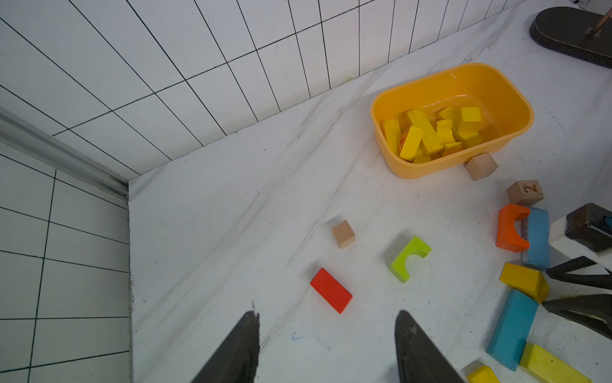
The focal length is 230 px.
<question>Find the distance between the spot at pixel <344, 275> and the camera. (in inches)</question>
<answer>14.3 inches</answer>
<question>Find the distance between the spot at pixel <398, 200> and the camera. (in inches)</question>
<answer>15.5 inches</answer>
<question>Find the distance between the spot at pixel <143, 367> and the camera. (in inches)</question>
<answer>14.3 inches</answer>
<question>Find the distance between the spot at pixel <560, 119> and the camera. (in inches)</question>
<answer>15.7 inches</answer>
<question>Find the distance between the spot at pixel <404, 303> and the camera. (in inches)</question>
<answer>13.1 inches</answer>
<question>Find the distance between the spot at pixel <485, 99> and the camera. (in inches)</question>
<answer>16.8 inches</answer>
